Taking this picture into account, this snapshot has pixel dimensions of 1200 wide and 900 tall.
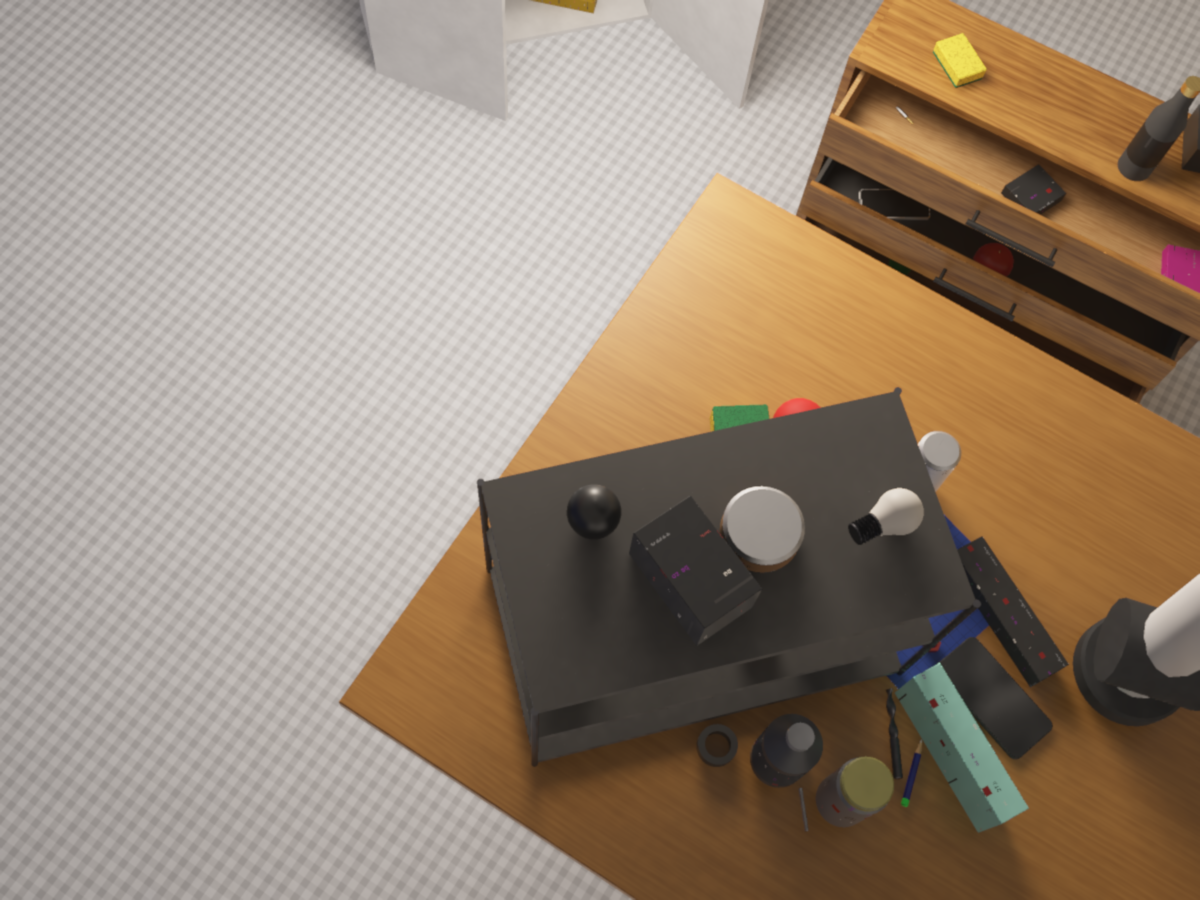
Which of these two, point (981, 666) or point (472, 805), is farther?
point (472, 805)

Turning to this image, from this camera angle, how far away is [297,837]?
245.4 centimetres

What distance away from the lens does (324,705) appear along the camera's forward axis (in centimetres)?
254.7

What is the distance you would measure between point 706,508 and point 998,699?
20.54 inches

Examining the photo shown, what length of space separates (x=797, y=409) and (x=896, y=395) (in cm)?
27.5

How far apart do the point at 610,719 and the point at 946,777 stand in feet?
1.475

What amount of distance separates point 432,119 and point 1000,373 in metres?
1.669

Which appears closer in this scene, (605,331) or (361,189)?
(605,331)

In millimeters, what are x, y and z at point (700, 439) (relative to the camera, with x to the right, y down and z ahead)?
(109, -11, 1443)

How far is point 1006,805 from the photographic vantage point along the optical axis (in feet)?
5.038

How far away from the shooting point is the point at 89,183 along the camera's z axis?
116.50 inches

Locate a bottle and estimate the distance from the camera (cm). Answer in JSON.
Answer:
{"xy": [786, 750], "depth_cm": 150.7}

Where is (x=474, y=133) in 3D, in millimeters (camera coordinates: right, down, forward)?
(-287, -724, 3056)

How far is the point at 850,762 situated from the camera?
1493 millimetres

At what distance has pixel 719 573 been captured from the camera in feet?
4.314

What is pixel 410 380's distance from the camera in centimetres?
281.3

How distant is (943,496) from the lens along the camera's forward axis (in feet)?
5.822

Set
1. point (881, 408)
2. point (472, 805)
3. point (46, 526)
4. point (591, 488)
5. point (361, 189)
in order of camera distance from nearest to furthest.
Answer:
point (591, 488), point (881, 408), point (472, 805), point (46, 526), point (361, 189)
